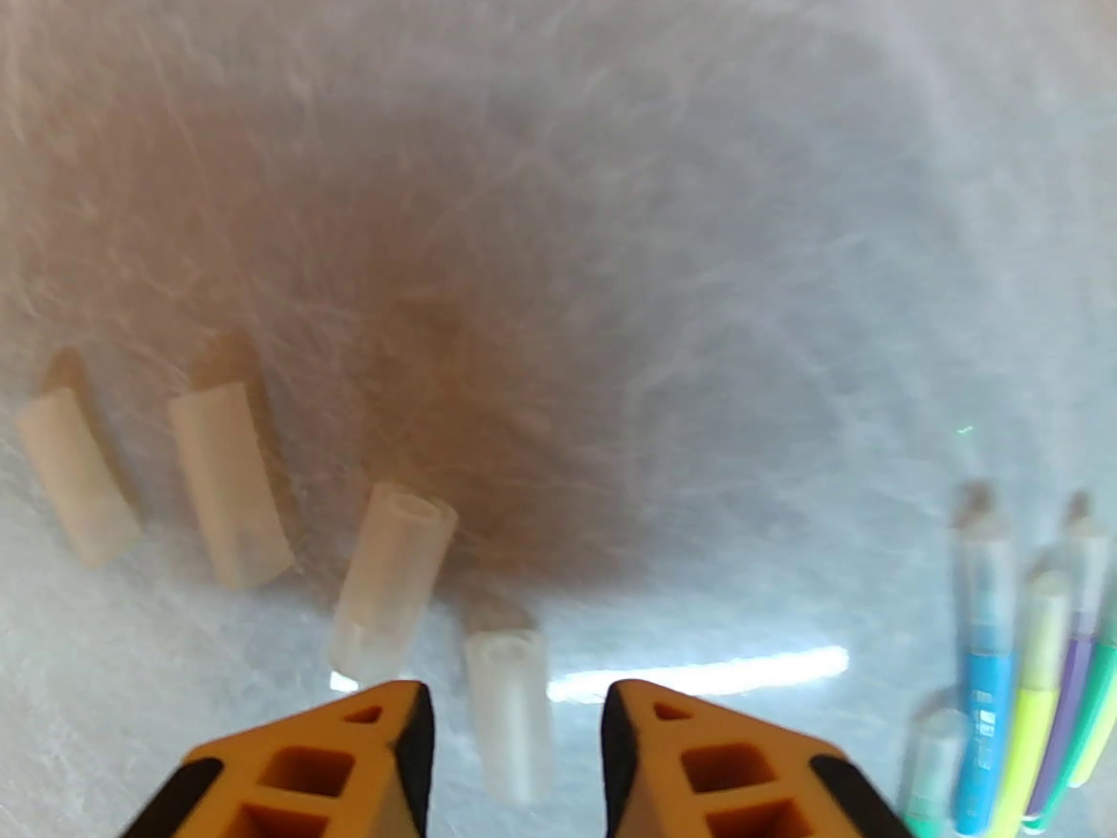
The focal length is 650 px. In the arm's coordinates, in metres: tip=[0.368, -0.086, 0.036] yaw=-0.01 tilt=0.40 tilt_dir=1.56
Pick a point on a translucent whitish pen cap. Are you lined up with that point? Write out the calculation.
Translucent whitish pen cap: at (405, 531)
Spot straight below the gripper: (467, 604)
Error right in the image ≈ -0.011 m
Error up in the image ≈ 0.016 m
Image right, in the arm's axes = (cos(yaw), sin(yaw)) = (cos(-0.01), sin(-0.01)) = (1.000, -0.010)
Image up, in the arm's axes = (-sin(yaw), cos(yaw)) = (0.010, 1.000)
Move = error right × image right + error up × image up = -0.011 × (1.000, -0.010) + 0.016 × (0.010, 1.000) = (-0.011, 0.016) m
Goal = tip + move = (0.368, -0.086) + (-0.011, 0.016) = (0.357, -0.070) m
Length of the move = √((-0.011)² + 0.016²) = 0.019 m
Lined up (within 0.02 m)? 0.019 < 0.02, so yes
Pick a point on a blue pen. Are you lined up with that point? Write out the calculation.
Blue pen: at (983, 541)
Spot straight below the gripper: (467, 604)
Error right in the image ≈ 0.126 m
Error up in the image ≈ 0.003 m
Image right, in the arm's axes = (cos(yaw), sin(yaw)) = (cos(-0.01), sin(-0.01)) = (1.000, -0.010)
Image up, in the arm's axes = (-sin(yaw), cos(yaw)) = (0.010, 1.000)
Move = error right × image right + error up × image up = 0.126 × (1.000, -0.010) + 0.003 × (0.010, 1.000) = (0.126, 0.002) m
Goal = tip + move = (0.368, -0.086) + (0.126, 0.002) = (0.494, -0.084) m
Length of the move = √(0.126² + 0.002²) = 0.126 m
Lined up (within 0.02 m)? 0.126 ≥ 0.02, so no
